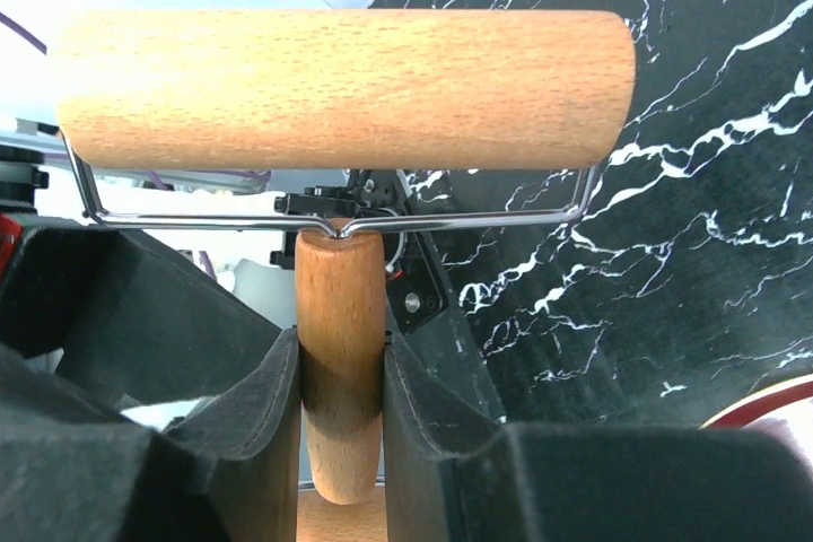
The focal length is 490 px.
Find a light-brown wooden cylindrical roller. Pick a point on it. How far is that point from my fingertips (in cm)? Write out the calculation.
Where the fingertips would meet: pixel (326, 334), depth ≈ 14.9 cm
Light-brown wooden cylindrical roller: pixel (369, 89), depth ≈ 8.7 cm
Forward = object depth − fingertip depth = 8.7 − 14.9 = -6.2 cm
Right of the fingertips ≈ 1.1 cm
Down from the fingertips ≈ -5.1 cm
Straight-line distance = √(forward² + right² + down²) = √((-6.2)² + 1.1² + (-5.1)²) = 8.1 cm
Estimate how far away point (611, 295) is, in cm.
34.4
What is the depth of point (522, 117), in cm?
8.8
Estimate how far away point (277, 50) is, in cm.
8.6
